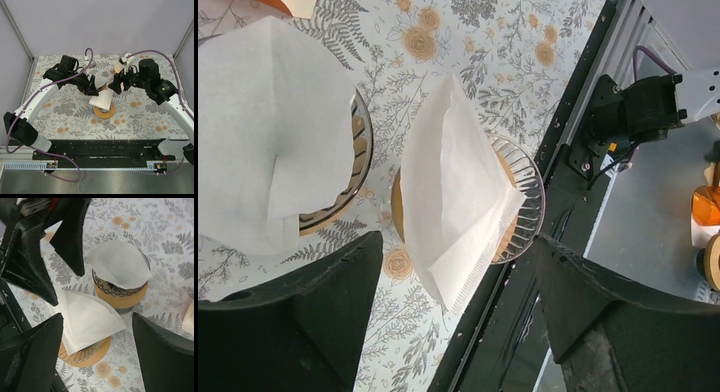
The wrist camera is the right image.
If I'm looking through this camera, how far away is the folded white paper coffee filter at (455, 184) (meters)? roughly 0.18 m
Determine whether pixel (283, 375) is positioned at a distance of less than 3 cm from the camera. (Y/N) N
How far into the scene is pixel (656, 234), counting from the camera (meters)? roughly 0.63 m
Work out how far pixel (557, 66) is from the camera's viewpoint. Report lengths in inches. roughly 21 in
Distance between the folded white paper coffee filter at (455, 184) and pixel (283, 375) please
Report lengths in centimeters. roughly 13 cm
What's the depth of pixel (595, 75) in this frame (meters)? roughly 0.57 m
